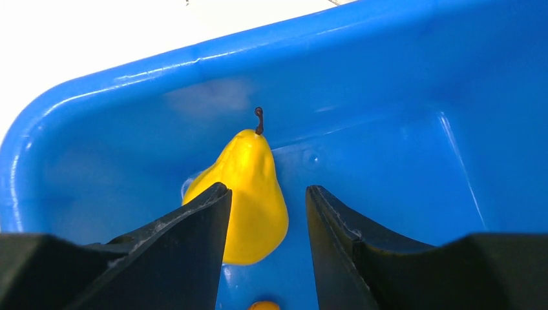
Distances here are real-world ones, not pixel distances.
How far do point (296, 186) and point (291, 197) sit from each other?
1.0cm

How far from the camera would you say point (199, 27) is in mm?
257

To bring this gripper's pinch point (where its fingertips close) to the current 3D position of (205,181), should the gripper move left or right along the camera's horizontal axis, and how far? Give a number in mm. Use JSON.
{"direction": "left", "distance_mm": 41}

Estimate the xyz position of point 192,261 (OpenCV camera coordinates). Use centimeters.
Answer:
(-2.4, 3.2, 8.3)

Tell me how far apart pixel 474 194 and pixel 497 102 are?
81 millimetres

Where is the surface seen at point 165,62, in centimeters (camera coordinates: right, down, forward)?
(-4.8, -4.1, 12.4)

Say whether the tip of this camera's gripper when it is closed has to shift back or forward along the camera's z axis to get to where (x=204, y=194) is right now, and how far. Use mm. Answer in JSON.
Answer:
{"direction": "back", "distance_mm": 29}

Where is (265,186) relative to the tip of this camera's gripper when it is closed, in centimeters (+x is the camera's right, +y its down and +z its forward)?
(-0.2, 0.3, 2.8)

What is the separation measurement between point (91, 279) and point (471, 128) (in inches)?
10.31

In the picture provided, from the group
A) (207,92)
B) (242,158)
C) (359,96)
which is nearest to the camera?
(207,92)

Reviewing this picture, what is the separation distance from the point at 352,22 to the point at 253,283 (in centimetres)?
20.2

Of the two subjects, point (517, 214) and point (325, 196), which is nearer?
point (325, 196)

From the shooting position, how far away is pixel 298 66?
0.445ft

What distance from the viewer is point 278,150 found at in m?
0.240

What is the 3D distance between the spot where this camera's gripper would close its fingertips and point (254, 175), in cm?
2.5

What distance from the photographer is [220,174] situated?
17.4 centimetres

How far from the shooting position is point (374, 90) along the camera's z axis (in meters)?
0.191

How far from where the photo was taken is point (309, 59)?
0.435 feet

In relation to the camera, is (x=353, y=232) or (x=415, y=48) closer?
(x=353, y=232)

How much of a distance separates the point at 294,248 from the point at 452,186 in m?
0.143

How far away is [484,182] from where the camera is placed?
221mm

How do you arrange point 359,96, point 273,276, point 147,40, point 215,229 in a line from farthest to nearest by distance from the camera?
point 147,40, point 273,276, point 359,96, point 215,229

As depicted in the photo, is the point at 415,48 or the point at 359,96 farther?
the point at 359,96

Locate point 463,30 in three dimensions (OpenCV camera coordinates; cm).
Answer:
(9.8, -6.3, 14.1)

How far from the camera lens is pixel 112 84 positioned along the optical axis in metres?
0.123

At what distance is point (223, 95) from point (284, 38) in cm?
4.2

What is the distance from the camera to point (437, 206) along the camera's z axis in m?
0.233
